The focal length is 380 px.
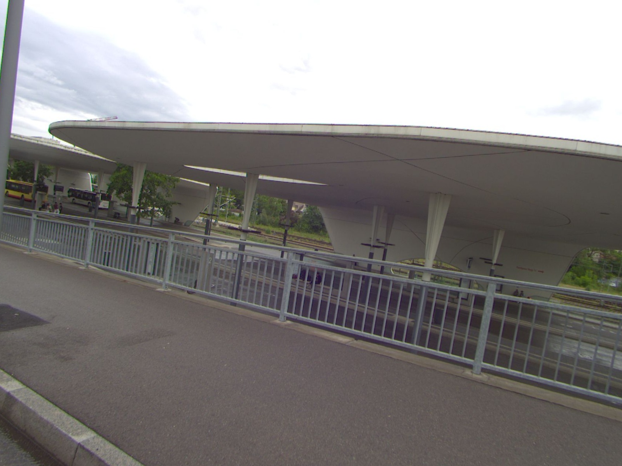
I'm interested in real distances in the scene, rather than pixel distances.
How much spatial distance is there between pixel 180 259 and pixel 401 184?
29.7ft

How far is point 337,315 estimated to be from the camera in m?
22.6

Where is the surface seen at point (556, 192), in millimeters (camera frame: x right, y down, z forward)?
(6882, -1085, 10722)

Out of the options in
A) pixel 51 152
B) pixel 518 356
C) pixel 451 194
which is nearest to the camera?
pixel 451 194

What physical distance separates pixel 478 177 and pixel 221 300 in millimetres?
15217

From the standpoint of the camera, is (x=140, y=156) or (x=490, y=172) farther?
(x=140, y=156)

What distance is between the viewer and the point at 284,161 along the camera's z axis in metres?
14.1

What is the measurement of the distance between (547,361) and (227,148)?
18.3 meters

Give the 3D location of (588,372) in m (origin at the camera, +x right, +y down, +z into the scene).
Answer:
(13.61, 6.57, 18.48)

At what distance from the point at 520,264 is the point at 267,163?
3465cm

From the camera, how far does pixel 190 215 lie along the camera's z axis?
221 ft

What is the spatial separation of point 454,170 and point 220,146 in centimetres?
849

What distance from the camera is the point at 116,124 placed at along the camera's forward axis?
16.4 metres

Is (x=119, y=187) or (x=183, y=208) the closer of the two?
(x=119, y=187)

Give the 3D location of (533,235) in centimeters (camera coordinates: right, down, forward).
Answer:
(1832, 23, 3141)

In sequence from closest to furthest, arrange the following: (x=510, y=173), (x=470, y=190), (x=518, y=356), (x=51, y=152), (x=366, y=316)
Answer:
1. (x=510, y=173)
2. (x=470, y=190)
3. (x=518, y=356)
4. (x=366, y=316)
5. (x=51, y=152)

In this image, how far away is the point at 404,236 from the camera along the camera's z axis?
46392 millimetres

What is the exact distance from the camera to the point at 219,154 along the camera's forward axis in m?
15.6

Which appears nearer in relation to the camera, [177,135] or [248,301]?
[177,135]

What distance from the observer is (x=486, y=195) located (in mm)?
12460

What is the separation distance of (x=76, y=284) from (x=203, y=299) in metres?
14.2

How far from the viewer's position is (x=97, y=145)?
67.1 feet

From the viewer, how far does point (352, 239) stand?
5018cm
